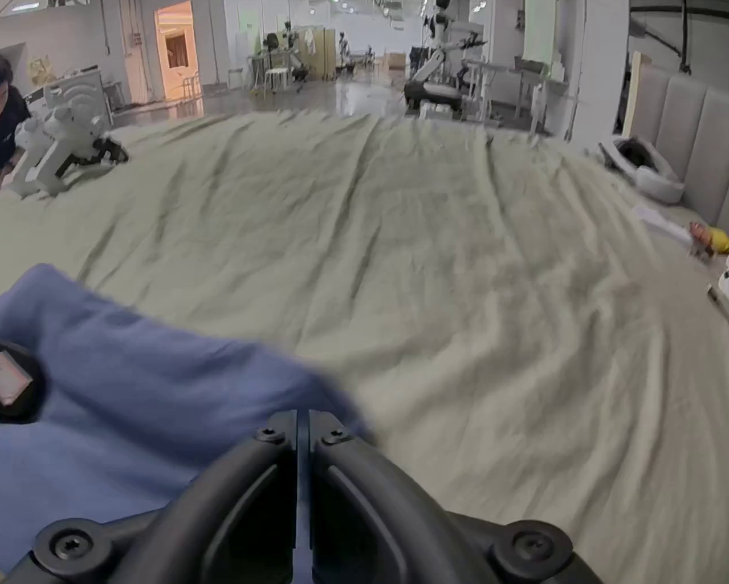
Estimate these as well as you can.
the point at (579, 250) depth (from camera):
34.9 centimetres
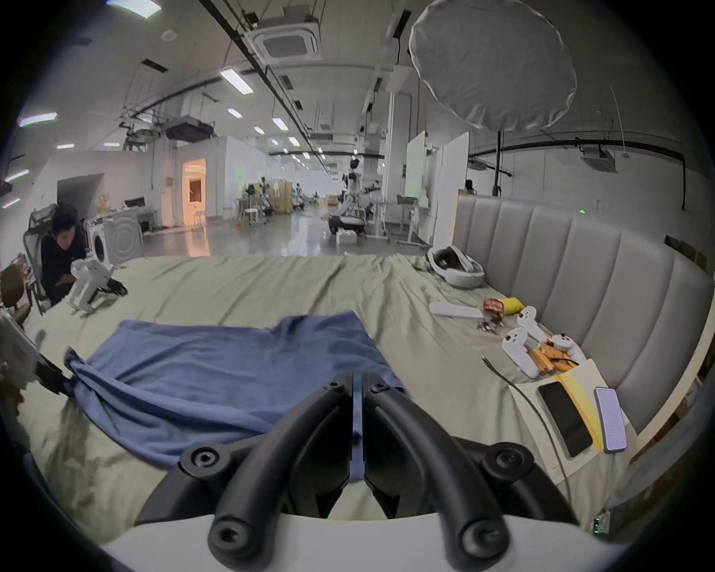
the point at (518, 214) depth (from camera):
54.9 centimetres
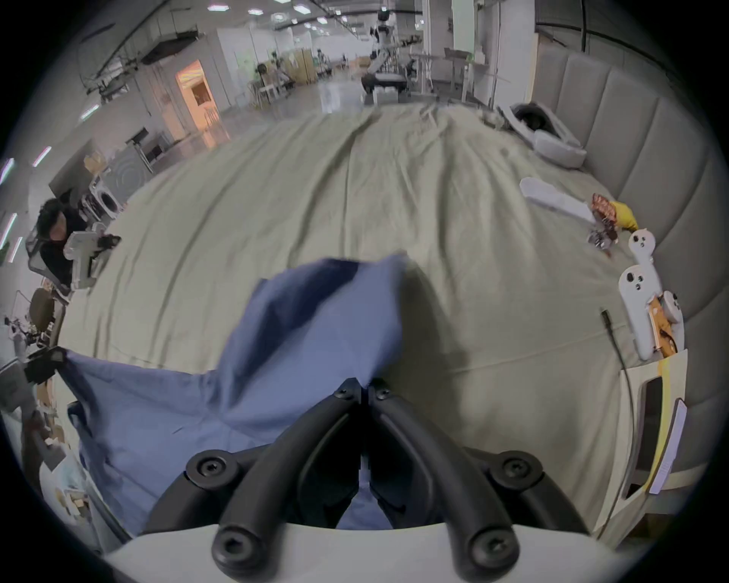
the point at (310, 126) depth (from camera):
44.8 centimetres
